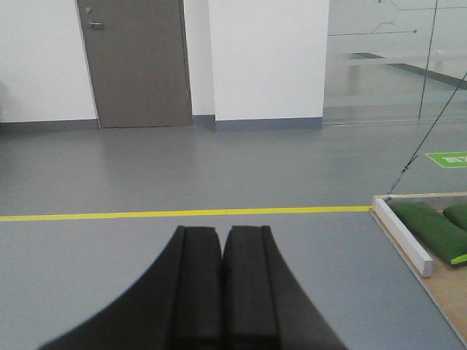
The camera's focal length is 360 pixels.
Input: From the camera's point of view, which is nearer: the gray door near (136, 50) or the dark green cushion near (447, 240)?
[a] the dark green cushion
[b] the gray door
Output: a
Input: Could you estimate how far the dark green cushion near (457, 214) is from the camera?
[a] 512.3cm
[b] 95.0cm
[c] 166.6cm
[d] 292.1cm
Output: c
